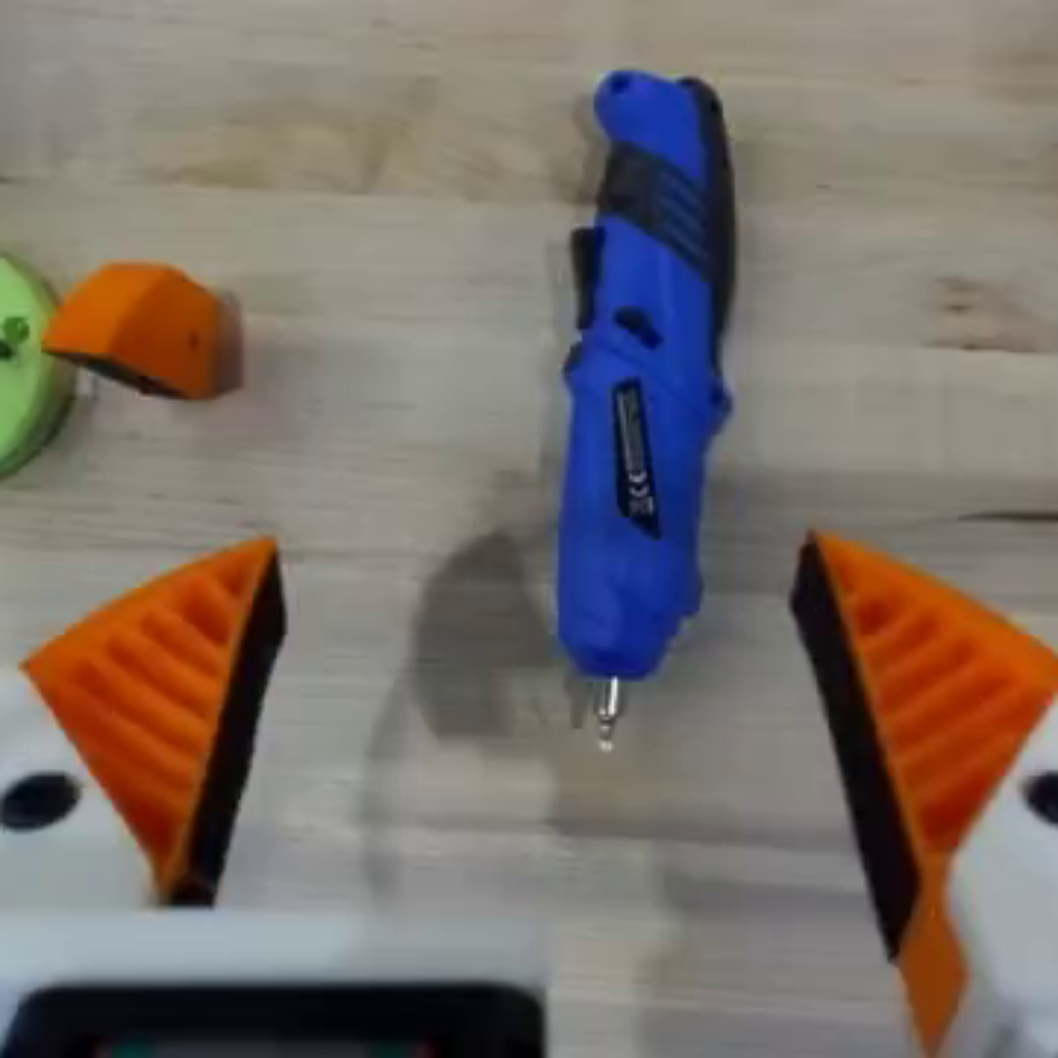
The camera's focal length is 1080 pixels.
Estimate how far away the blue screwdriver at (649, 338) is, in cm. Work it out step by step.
True span ~ 20.0 cm
Edge pixels: (636, 678), (660, 76)
Span in the image = sqrt((660 - 636)**2 + (678 - 76)**2) = 602 px
Depth = focal length * true span / span in the image = 1080 * 20.0 / 602 = 35.9 cm
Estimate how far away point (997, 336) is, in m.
0.39
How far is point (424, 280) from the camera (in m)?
0.39
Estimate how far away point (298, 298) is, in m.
0.40
